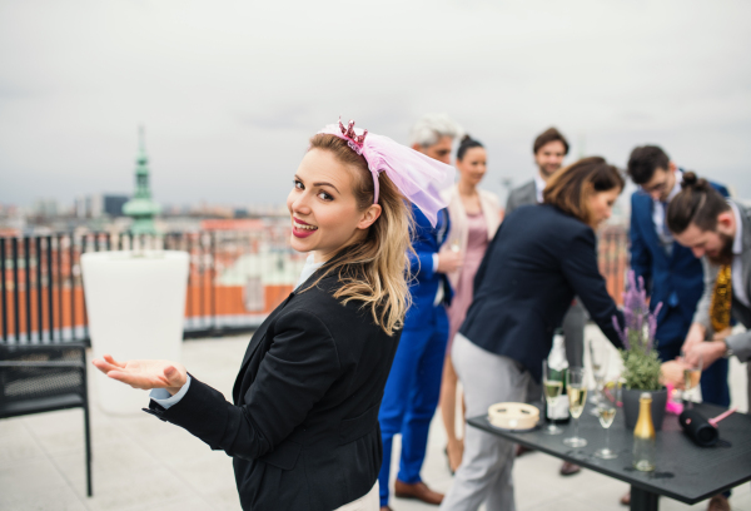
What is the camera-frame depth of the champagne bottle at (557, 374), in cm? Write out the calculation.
Edge pixels: (556, 330), (558, 432)
Actual span parallel to the image plane ~ 34.2 cm
Span in pixels = sqrt((558 - 556)**2 + (432 - 330)**2) = 102 px
Focal length ~ 560 px
Depth = focal length * actual span / span in pixels = 560 * 34.2 / 102 = 187.8 cm
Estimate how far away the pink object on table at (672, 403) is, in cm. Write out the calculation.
Edge pixels: (671, 383), (670, 413)
Actual span parallel to the image plane ~ 11.4 cm
Span in pixels = sqrt((671 - 670)**2 + (413 - 383)**2) = 30 px
Depth = focal length * actual span / span in pixels = 560 * 11.4 / 30 = 212.8 cm
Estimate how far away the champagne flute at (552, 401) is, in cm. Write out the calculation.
Edge pixels: (553, 367), (553, 434)
Actual span parallel to the image plane ~ 21.7 cm
Span in pixels = 434 - 367 = 67 px
Depth = focal length * actual span / span in pixels = 560 * 21.7 / 67 = 181.4 cm
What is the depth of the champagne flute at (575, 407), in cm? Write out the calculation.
Edge pixels: (575, 367), (574, 448)
Actual span parallel to the image plane ~ 25.8 cm
Span in pixels = sqrt((575 - 574)**2 + (448 - 367)**2) = 81 px
Depth = focal length * actual span / span in pixels = 560 * 25.8 / 81 = 178.4 cm
